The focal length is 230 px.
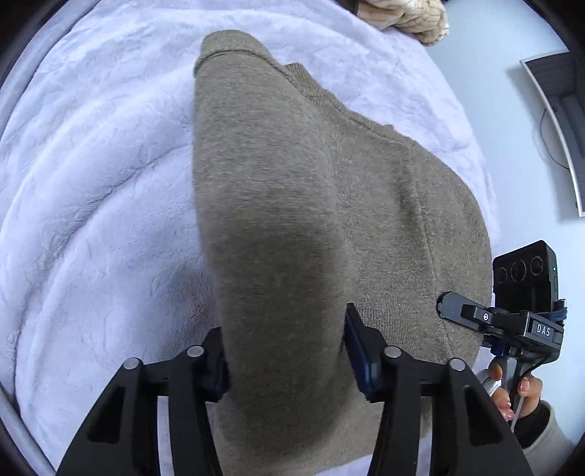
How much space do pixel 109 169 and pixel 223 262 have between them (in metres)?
0.096

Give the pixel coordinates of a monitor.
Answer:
(551, 109)

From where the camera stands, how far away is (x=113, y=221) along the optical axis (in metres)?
0.094

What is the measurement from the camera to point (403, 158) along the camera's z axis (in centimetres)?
16.2

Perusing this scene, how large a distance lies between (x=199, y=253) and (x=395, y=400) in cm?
11.4

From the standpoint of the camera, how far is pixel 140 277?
10.1 centimetres

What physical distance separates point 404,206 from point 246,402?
162 millimetres

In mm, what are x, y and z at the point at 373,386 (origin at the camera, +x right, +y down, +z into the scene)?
(28, 48, 65)

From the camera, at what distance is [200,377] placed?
0.213ft

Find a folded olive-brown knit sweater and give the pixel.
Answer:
[292, 204]

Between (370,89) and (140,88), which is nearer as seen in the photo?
(140,88)

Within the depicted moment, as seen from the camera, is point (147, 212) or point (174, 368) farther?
point (147, 212)

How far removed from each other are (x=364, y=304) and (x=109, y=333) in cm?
15.5

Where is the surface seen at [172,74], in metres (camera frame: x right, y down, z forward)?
(-0.079, -0.112, 0.097)

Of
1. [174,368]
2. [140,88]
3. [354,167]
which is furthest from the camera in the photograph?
[354,167]

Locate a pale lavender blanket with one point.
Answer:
(95,190)

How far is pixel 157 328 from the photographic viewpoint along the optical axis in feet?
0.338

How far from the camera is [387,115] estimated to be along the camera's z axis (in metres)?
0.174

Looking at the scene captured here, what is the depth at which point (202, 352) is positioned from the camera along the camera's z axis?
7.2 centimetres

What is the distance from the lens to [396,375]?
0.061 metres
